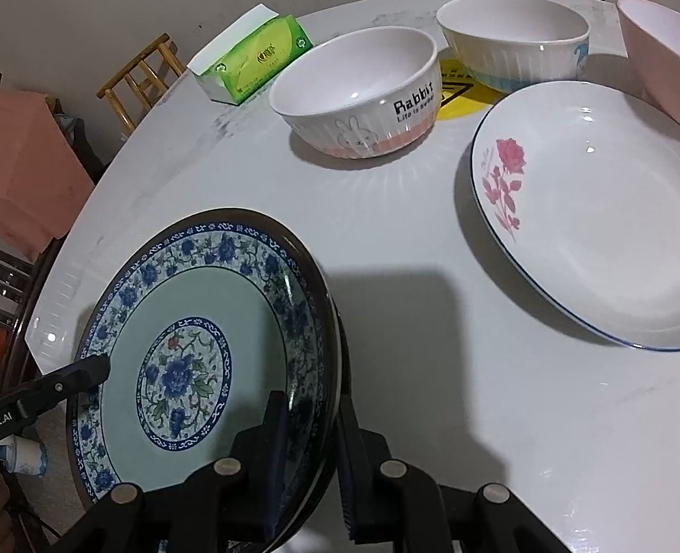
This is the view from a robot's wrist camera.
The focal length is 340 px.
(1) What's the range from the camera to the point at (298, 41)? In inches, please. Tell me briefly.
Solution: Approximately 14.0 inches.
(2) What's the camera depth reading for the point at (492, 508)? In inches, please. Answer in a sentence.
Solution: It's about 2.3 inches away.
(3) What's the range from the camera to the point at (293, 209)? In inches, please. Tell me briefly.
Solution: Estimated at 9.1 inches.
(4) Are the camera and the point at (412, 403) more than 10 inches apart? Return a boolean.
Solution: False
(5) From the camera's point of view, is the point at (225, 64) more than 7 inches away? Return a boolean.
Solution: True
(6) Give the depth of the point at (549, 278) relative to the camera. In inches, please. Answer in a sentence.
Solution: The depth is 5.3 inches.
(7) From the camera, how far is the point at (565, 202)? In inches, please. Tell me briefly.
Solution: Looks like 6.0 inches.
